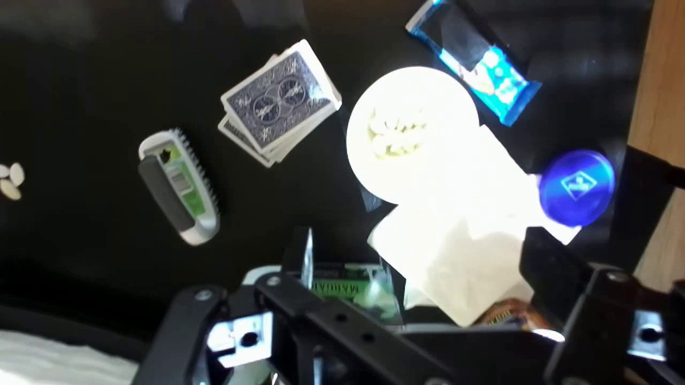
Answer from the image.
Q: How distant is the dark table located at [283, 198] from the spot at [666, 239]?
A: about 1381 mm
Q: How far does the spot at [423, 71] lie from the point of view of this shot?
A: about 370 mm
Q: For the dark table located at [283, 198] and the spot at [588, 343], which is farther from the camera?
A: the dark table located at [283, 198]
